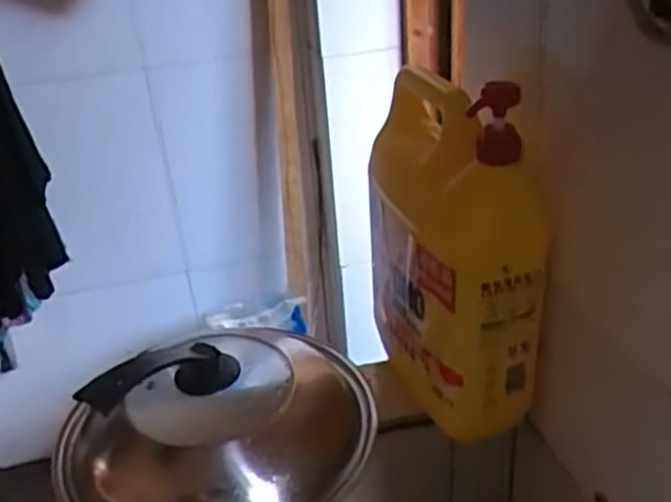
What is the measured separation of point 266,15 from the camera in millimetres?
1249

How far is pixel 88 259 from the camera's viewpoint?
1485mm

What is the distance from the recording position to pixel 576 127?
538mm

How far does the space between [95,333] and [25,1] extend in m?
0.684

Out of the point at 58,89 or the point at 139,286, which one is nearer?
the point at 58,89

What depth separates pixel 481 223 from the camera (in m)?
0.617

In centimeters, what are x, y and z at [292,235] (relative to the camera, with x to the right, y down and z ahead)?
(-9.1, -3.3, 151.1)

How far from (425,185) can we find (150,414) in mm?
321

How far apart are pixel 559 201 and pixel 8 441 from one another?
55.07 inches

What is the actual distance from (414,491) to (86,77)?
90.1 cm

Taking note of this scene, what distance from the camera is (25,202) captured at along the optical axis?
4.080ft

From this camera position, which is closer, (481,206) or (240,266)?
(481,206)

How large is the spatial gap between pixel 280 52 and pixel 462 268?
80.1 cm

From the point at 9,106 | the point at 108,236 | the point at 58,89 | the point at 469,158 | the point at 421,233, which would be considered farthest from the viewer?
the point at 108,236

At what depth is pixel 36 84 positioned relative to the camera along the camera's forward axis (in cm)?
126.6

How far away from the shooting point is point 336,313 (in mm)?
1576

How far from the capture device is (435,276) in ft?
2.002

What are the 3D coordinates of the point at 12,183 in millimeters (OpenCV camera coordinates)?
(-556, -116, 1230)

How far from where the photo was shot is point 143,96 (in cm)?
130.1

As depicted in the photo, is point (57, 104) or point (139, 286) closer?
point (57, 104)

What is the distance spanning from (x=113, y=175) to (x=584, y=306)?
1080 millimetres

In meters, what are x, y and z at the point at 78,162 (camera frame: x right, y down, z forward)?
(-0.499, -0.172, 1.389)

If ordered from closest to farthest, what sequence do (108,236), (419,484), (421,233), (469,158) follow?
(469,158) < (421,233) < (419,484) < (108,236)
